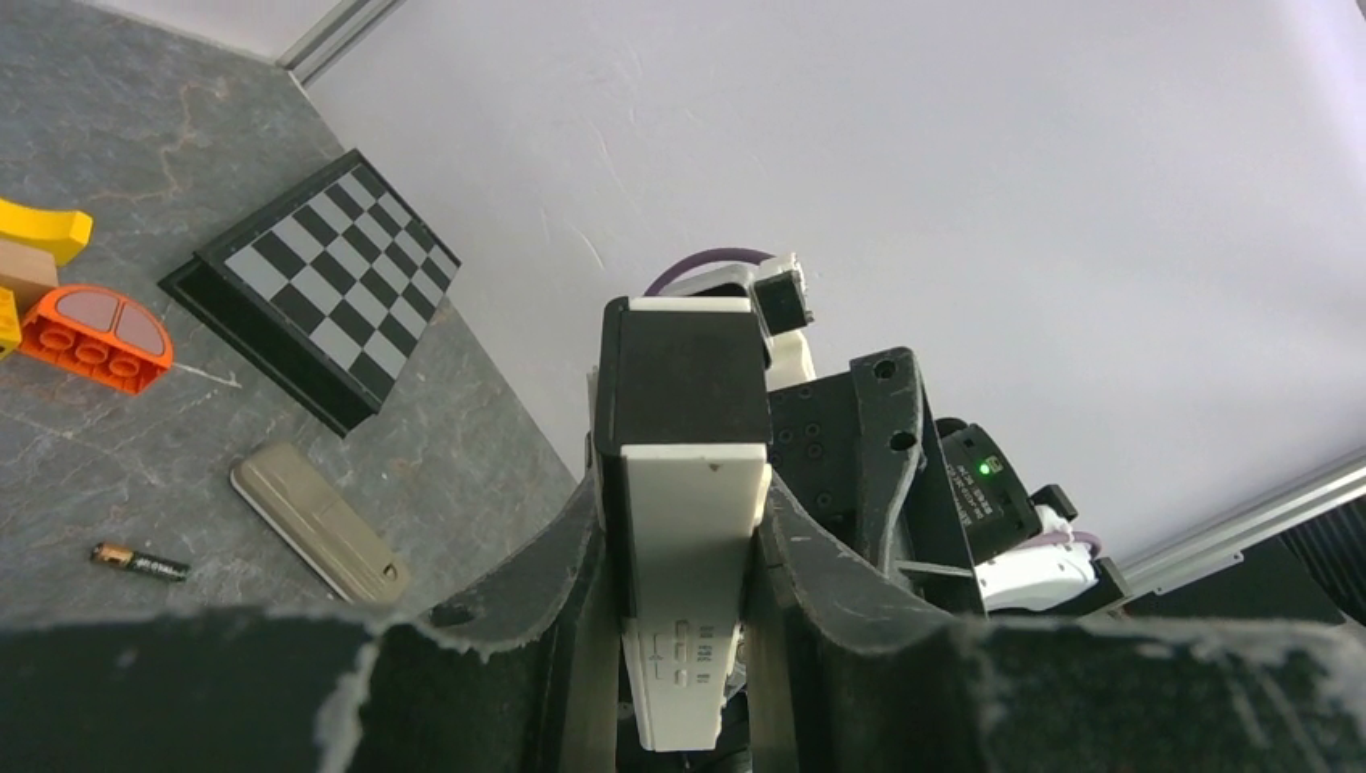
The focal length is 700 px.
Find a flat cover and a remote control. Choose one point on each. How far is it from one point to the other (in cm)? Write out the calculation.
Flat cover: pixel (316, 520), depth ≈ 44.1 cm
Remote control: pixel (693, 500), depth ≈ 9.5 cm
Offset in the image plane ≈ 25.0 cm
Depth offset = 44.1 − 9.5 = 34.6 cm
Straight-line distance = √(offset in the image plane² + depth offset²) = √(25.0² + 34.6²) = 42.7 cm
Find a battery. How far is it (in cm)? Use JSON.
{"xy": [140, 562], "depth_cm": 34.8}
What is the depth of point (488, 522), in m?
0.635
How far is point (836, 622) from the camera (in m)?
0.068
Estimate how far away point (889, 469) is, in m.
0.201
